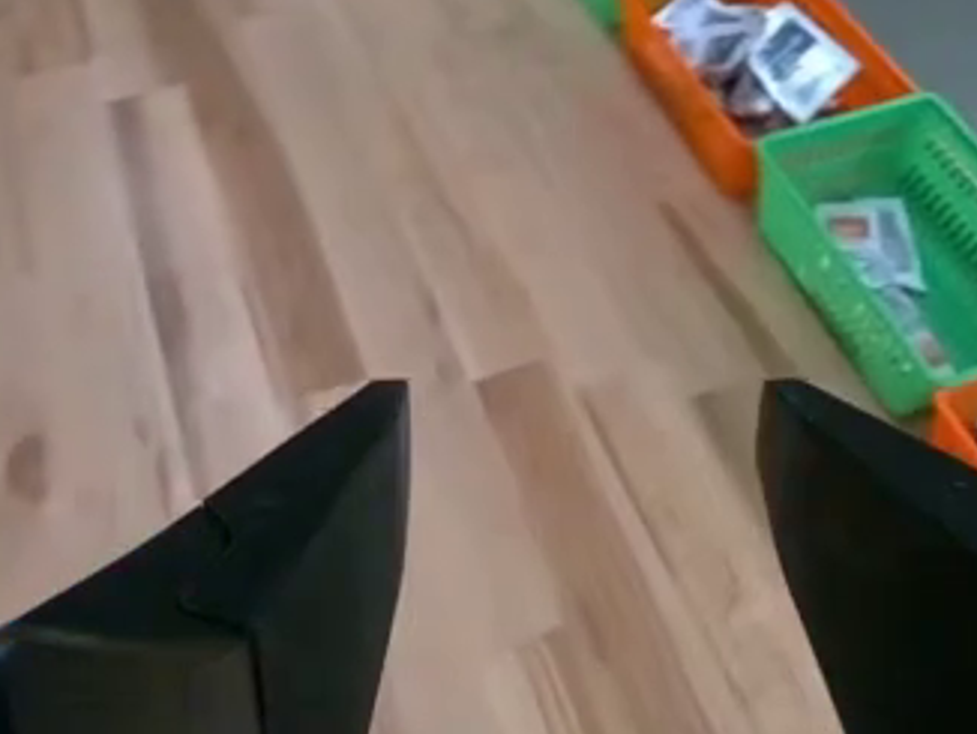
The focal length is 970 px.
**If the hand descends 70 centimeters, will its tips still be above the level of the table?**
no

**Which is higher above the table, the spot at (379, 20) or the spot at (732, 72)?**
The spot at (732, 72) is higher.

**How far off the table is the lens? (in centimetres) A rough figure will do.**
The camera is at 40 centimeters.

